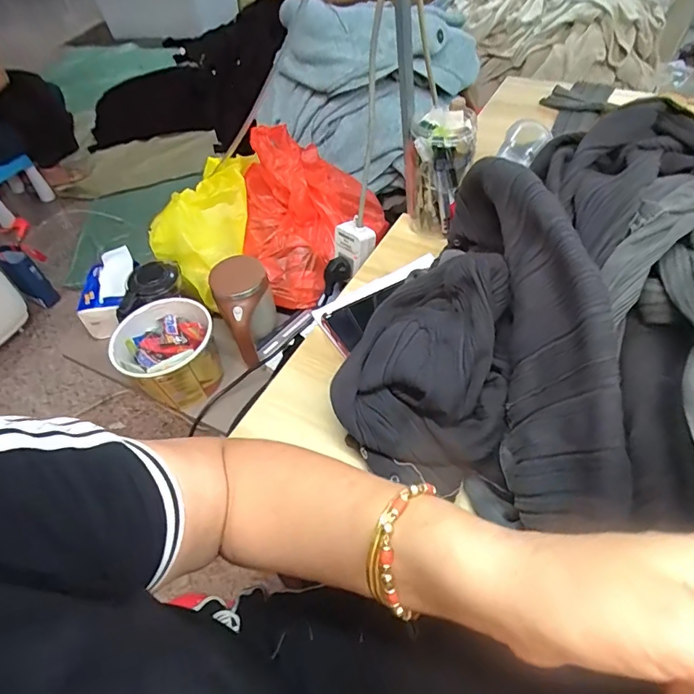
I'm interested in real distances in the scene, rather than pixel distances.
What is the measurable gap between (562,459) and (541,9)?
2223 millimetres

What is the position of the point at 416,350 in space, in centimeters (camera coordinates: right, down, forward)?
(6.0, 0.3, 40.4)

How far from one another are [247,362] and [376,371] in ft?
1.284

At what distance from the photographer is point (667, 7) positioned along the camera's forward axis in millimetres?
1888

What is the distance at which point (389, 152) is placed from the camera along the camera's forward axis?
3.011ft

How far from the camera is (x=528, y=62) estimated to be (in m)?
1.858

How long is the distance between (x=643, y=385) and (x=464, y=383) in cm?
12.9

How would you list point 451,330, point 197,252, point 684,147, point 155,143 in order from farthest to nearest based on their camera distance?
point 155,143 → point 197,252 → point 684,147 → point 451,330

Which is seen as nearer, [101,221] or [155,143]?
[101,221]

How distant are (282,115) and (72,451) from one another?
0.907 m

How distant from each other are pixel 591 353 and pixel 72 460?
0.315m

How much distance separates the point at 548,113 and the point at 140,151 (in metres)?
1.929

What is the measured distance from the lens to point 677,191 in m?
0.414

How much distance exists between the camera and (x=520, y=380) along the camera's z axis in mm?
377

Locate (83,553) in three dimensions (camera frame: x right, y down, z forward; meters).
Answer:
(-0.102, 0.080, 0.180)

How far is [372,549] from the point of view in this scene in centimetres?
22.1

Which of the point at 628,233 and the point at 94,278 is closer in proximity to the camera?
the point at 628,233

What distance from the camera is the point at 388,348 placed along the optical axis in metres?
0.424

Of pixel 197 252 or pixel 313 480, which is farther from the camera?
pixel 197 252

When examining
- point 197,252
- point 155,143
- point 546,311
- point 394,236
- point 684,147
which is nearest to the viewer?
point 546,311

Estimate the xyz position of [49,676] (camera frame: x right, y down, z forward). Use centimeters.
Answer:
(-9.1, 10.1, 14.3)

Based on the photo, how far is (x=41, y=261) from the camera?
1.670 m

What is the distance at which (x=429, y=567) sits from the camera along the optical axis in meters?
0.196
